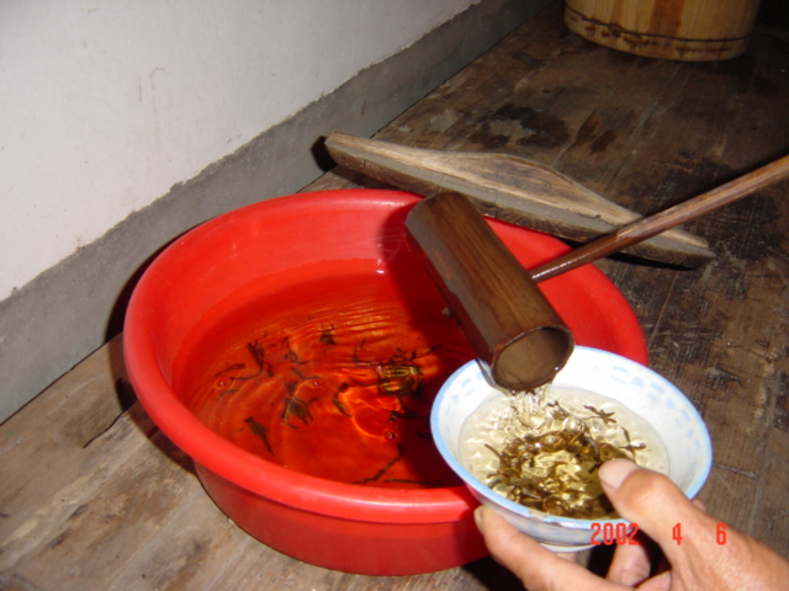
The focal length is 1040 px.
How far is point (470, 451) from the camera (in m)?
0.59
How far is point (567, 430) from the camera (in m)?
0.61
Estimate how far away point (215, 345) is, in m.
0.78
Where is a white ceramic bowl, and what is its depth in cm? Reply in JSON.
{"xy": [596, 381], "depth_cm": 62.3}
